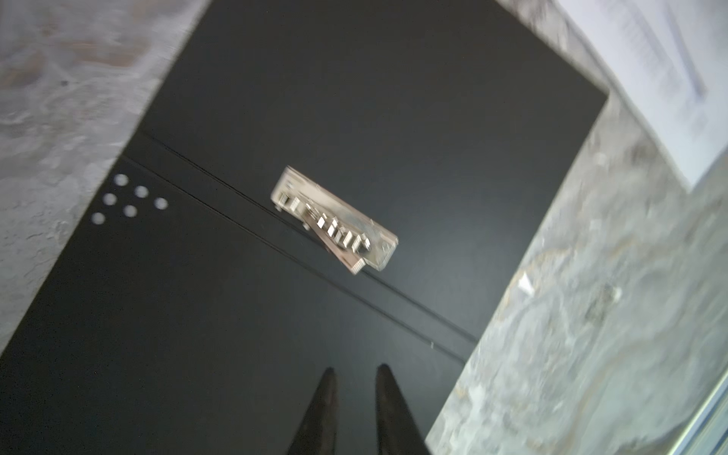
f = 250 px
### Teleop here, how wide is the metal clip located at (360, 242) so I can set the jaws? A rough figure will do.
33 mm

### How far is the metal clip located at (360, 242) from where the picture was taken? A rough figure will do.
201 mm

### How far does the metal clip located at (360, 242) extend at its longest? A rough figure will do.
103 mm

